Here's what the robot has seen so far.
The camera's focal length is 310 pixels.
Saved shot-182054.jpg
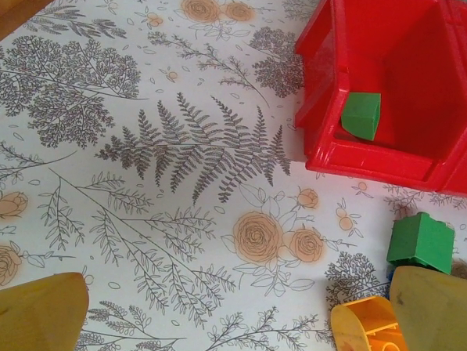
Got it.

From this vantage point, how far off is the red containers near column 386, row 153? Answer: About 239 millimetres.
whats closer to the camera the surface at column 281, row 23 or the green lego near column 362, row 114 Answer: That's the green lego near column 362, row 114.
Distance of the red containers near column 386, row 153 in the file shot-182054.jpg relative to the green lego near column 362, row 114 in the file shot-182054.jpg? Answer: approx 50 millimetres
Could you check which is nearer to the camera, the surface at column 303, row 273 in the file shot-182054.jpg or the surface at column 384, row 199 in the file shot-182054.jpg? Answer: The surface at column 303, row 273 in the file shot-182054.jpg is closer to the camera.
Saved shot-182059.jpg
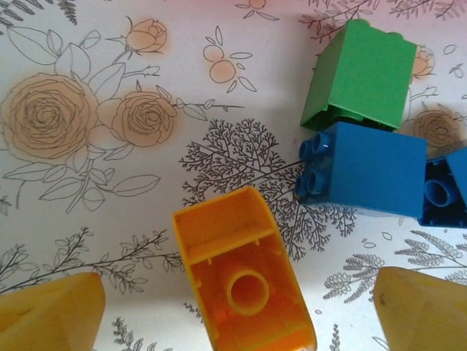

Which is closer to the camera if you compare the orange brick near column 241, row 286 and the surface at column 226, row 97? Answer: The orange brick near column 241, row 286 is the nearer one.
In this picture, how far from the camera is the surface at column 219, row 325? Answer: The surface at column 219, row 325 sits about 95 millimetres away.
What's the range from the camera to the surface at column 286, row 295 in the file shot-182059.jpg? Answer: About 100 millimetres.
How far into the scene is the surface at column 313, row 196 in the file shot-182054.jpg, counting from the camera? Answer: Around 263 millimetres.
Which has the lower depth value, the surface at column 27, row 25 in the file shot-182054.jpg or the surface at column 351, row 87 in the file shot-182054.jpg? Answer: The surface at column 27, row 25 in the file shot-182054.jpg, it seems.
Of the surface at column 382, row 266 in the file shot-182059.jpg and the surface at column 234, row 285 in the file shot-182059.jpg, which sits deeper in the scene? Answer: Farther: the surface at column 382, row 266 in the file shot-182059.jpg
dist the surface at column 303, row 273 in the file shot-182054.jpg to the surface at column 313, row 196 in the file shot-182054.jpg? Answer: Looks like 65 millimetres.
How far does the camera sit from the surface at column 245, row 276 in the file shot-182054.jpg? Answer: Approximately 224 millimetres.
